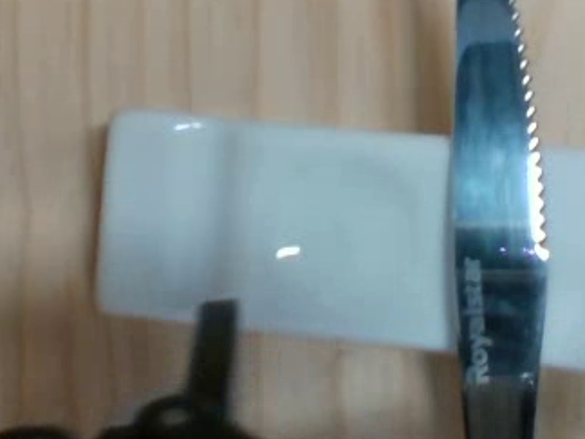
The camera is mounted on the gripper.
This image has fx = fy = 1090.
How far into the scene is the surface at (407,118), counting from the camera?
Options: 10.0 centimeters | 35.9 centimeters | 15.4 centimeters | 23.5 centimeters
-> 23.5 centimeters
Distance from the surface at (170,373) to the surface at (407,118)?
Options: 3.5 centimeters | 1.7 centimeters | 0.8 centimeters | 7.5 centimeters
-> 7.5 centimeters
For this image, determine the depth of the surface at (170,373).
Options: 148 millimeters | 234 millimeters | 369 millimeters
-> 234 millimeters
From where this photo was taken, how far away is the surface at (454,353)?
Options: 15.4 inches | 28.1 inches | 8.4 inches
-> 8.4 inches
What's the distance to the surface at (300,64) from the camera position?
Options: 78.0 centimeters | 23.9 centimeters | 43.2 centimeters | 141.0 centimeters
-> 23.9 centimeters
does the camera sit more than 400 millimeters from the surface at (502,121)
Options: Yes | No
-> No
